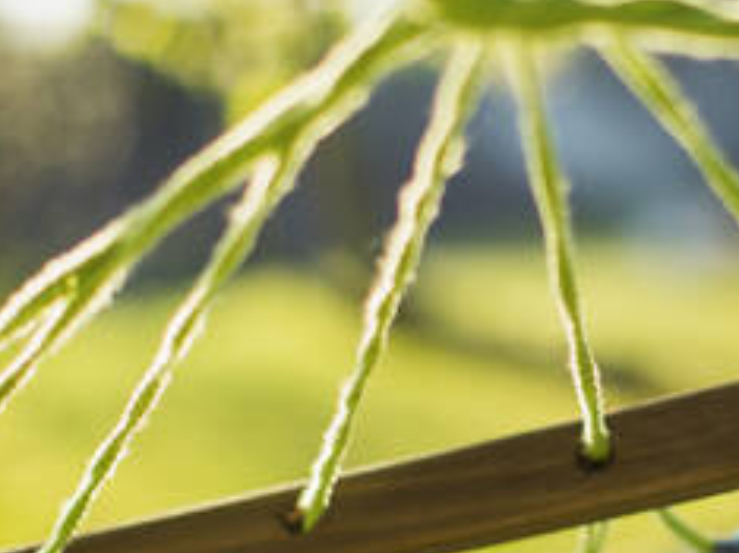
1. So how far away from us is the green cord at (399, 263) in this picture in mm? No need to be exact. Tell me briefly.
The distance from the camera to the green cord at (399, 263) is 556 mm.
